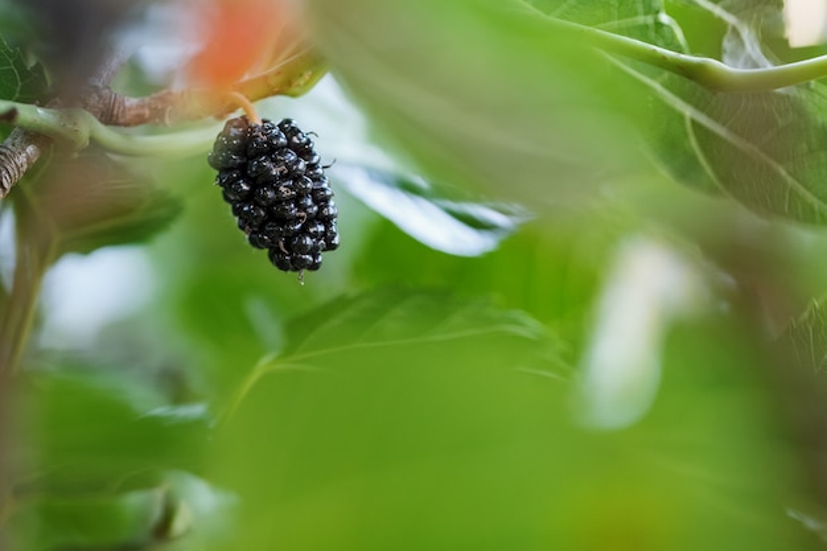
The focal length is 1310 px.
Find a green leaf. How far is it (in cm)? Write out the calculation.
Location: (490, 439)
Edges: (226, 423), (791, 465)
Size in pixels = sqrt((791 - 226)^2 + (465 - 423)^2) = 567 px
Actual size ≈ 8.0 cm
Depth = focal length * actual size / size in pixels = 1310 * 8.0 / 567 = 18.5 cm
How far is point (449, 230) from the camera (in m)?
0.239
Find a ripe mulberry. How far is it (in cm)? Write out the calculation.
Location: (276, 190)
Edges: (237, 118), (317, 268)
Size in pixels = sqrt((317 - 237)^2 + (268 - 118)^2) = 170 px
Actual size ≈ 2.4 cm
Depth = focal length * actual size / size in pixels = 1310 * 2.4 / 170 = 18.5 cm
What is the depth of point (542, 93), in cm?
14.2
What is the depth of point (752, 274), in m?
0.226
